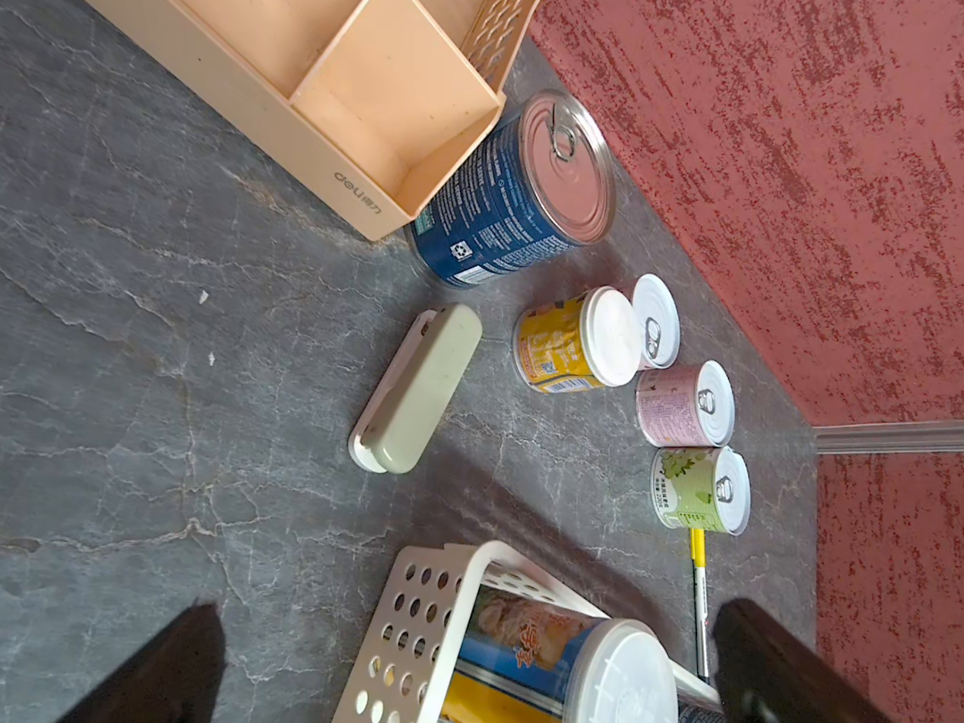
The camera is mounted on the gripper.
**How much up-down offset separates the blue can @ (521, 205) from the TCP's approach line in the tool frame?**
up by 23 mm

**From the camera, how far is the green can @ (699, 478)?**
approximately 468 mm

**Approach-axis distance from fingertips to the blue can @ (521, 205), please.**
approximately 212 mm

**How far away from the fingertips is the yellow can @ (577, 338)?**
approximately 272 mm

**How far apart sideways are the gripper tips and the blue can @ (521, 205), and in what direction?**
right by 29 mm

**side-to-side offset of the green can @ (699, 478) from fingertips**
right by 211 mm

